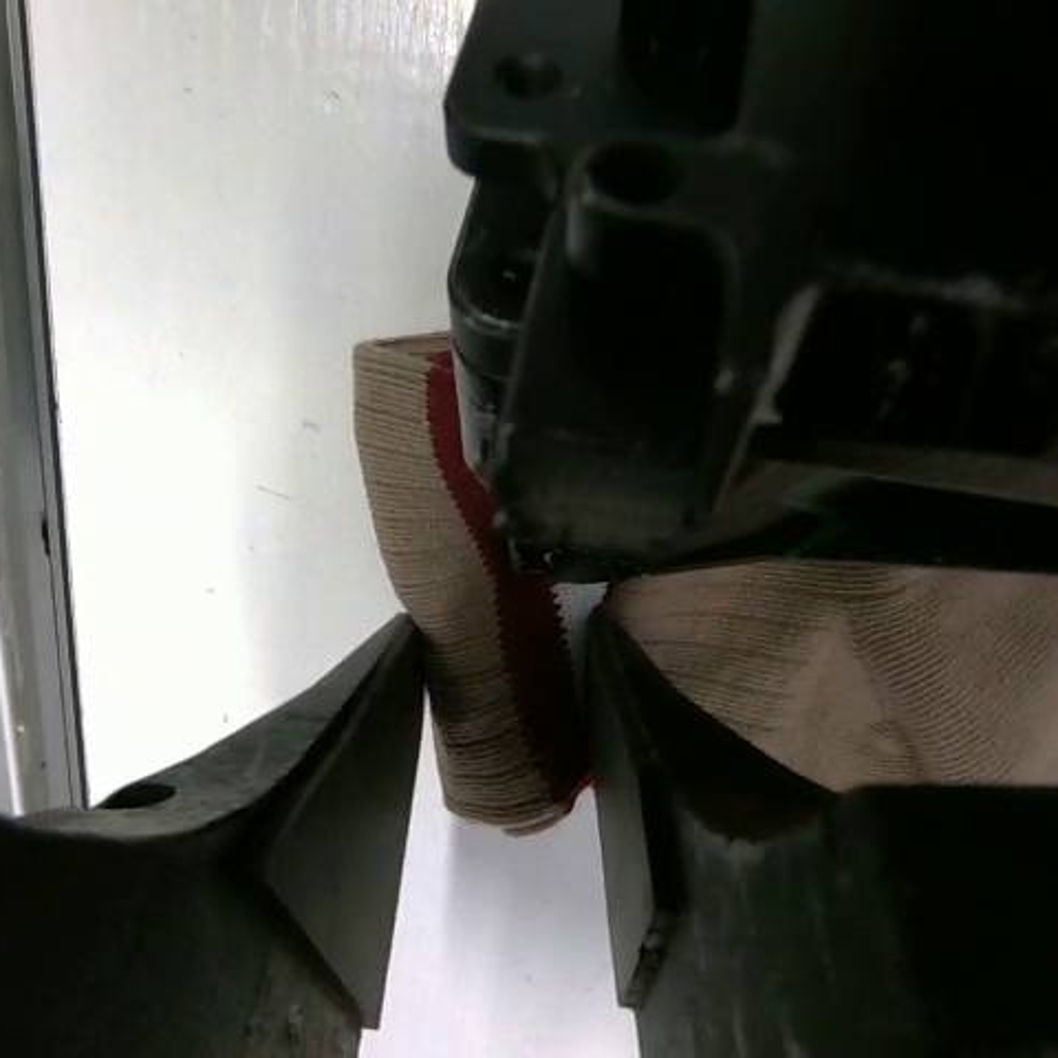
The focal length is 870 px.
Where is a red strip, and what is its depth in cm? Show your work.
Pixel: (530, 618)
Opposite edges: (441, 356), (578, 792)
Size in the image = sqrt((578 - 441)^2 + (792 - 356)^2) = 457 px
Physical size: about 7.4 cm
Distance from the camera = focal length * physical size / size in the image = 870 * 7.4 / 457 = 14.1 cm
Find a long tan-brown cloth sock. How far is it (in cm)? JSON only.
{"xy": [862, 673], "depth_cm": 13.7}
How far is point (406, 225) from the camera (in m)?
0.136
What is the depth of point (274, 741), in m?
0.090
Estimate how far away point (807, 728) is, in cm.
14.1
